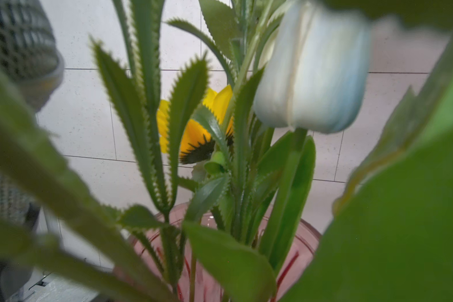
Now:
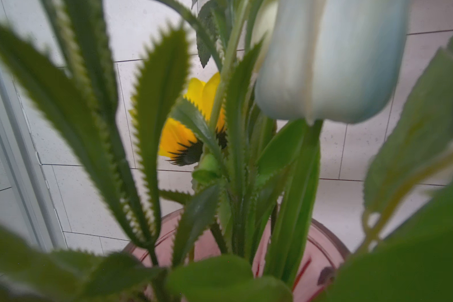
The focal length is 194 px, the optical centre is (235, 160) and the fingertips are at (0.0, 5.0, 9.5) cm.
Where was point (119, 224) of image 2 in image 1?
[147, 189]
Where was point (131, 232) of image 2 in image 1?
[154, 196]
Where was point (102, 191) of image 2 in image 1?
[139, 162]
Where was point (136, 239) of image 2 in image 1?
[156, 203]
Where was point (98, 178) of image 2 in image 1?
[138, 153]
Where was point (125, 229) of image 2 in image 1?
[150, 193]
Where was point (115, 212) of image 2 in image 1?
[145, 179]
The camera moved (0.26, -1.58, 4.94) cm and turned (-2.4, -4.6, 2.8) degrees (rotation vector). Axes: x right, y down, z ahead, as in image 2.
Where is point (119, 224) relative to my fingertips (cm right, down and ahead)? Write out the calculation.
In image 1: (147, 189)
Lens distortion: small
Corrected for the turn = (147, 189) rotated by (2.4, 4.6, -2.8) degrees = (167, 184)
Parallax in x = 167 - 119 = 48 px
Pixels from centre = 167 - 235 = -68 px
Depth = (focal length * move right - pixels from centre * move ahead) / parallax = (194 * 0.26 - (-68) * 4.94) / 48 = (50.44 - (-335.92)) / 48 = 386.36 / 48 = 8.0 cm
Right of the camera ~ -4.8 cm
Down from the camera ~ 2.5 cm
From the fingertips = (right, down, depth) - fingertips = (-4.8, 2.5, 8.0) - (0.0, 5.0, 9.5) = (-4.8, -2.5, -1.5) cm
Would the fingertips close on that exact spot? no
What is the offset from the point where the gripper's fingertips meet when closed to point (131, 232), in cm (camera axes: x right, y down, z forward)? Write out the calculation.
In image 1: (154, 196)
Lens distortion: small
Corrected for the turn = (154, 196) rotated by (2.4, 4.6, -2.8) degrees = (174, 190)
Parallax in x = 174 - 131 = 43 px
Pixels from centre = 174 - 235 = -61 px
Depth = (focal length * move right - pixels from centre * move ahead) / parallax = (194 * 0.26 - (-61) * 4.94) / 43 = (50.44 - (-301.34)) / 43 = 351.78 / 43 = 8.2 cm
Right of the camera ~ -4.4 cm
Down from the camera ~ 2.8 cm
From the fingertips = (right, down, depth) - fingertips = (-4.4, 2.8, 8.2) - (0.0, 5.0, 9.5) = (-4.4, -2.2, -1.3) cm
Would the fingertips close on that exact spot? no
